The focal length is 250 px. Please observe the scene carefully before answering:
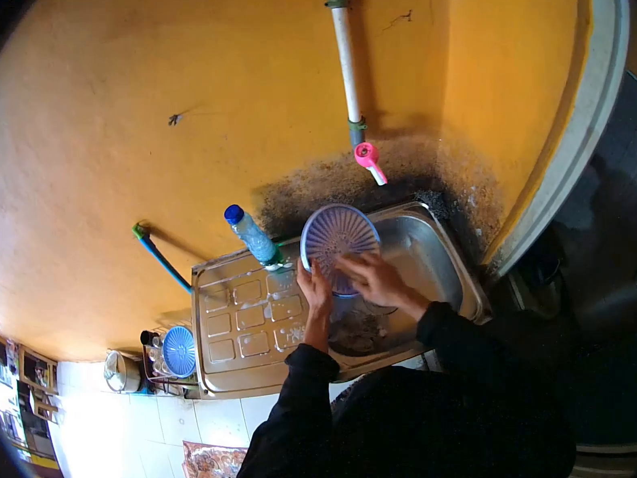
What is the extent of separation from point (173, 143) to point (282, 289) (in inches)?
16.67

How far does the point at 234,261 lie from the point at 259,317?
0.214m

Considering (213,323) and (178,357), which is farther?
(178,357)

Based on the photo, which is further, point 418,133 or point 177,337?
point 177,337

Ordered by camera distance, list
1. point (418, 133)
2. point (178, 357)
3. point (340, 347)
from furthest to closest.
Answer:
point (178, 357) → point (340, 347) → point (418, 133)

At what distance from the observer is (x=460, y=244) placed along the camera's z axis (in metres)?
0.553

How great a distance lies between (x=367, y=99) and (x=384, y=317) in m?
0.520

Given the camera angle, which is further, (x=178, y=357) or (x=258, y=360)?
(x=178, y=357)

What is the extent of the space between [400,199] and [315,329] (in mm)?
427

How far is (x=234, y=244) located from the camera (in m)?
0.677

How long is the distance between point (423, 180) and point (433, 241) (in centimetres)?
16.9

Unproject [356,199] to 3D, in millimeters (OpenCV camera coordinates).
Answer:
(99, -101, 633)

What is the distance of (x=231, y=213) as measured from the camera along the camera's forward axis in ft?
1.620

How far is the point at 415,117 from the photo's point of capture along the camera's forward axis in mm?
464

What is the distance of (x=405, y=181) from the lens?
0.616 meters

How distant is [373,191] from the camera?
624 millimetres

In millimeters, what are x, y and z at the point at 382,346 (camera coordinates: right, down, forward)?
(158, 269, 570)

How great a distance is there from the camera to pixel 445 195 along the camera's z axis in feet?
1.921

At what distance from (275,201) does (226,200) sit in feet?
0.377

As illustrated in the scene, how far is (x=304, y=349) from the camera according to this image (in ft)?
1.340

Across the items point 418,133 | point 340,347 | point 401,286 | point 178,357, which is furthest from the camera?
point 178,357

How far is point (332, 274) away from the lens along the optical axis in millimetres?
518

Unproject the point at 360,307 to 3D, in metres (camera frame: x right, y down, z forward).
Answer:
(0.111, 0.184, 0.643)
